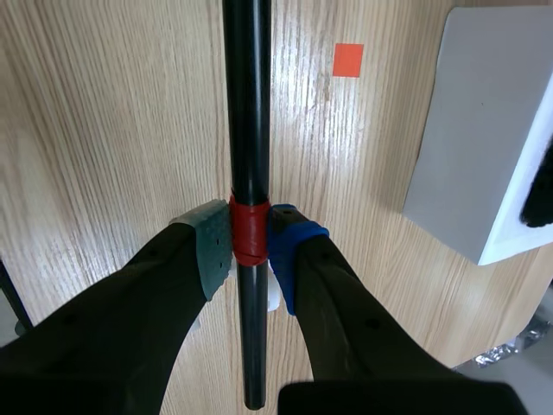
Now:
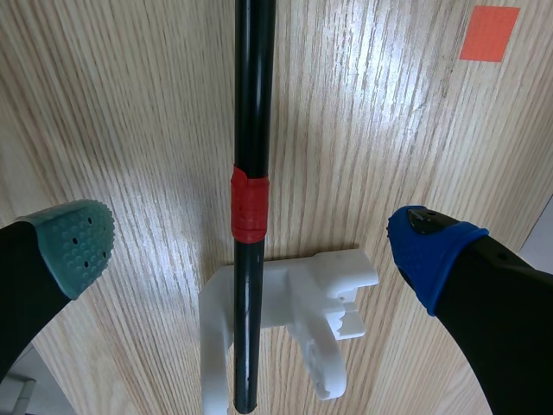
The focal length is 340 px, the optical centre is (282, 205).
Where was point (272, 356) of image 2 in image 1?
[228, 312]
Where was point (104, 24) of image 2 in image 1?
[98, 59]
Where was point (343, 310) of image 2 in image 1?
hidden
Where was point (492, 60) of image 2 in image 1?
[353, 75]
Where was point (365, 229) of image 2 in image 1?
[287, 197]
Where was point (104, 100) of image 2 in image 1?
[96, 109]
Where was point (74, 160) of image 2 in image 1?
[73, 153]
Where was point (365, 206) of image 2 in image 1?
[285, 179]
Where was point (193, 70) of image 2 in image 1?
[158, 87]
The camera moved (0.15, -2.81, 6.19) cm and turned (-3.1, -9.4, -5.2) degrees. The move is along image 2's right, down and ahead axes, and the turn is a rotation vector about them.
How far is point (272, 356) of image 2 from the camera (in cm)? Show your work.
In image 1: (228, 312)
Lens distortion: small
Corrected for the turn = (228, 312) rotated by (3.1, 9.4, 5.2) degrees = (276, 288)
Shift in y = 288 - 356 = -68 px
Pixels from centre = 288 - 205 = 83 px
Depth = (focal length × move down - pixels from centre × move ahead) / shift = (340 × (-2.81) - 83 × 6.19) / (-68) = (-955.4 - 513.77) / (-68) = -1469.17 / (-68) = 21.6 cm
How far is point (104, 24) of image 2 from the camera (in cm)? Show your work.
In image 1: (98, 59)
Lens distortion: small
Corrected for the turn = (98, 59) rotated by (3.1, 9.4, 5.2) degrees = (175, 34)
Shift in x = 175 - 104 = 71 px
Pixels from centre = 175 - 282 = -107 px
Depth = (focal length × move right - pixels from centre × move ahead) / shift = (340 × 0.15 - (-107) × 6.19) / 71 = (51 - (-662.33)) / 71 = 713.33 / 71 = 10.0 cm
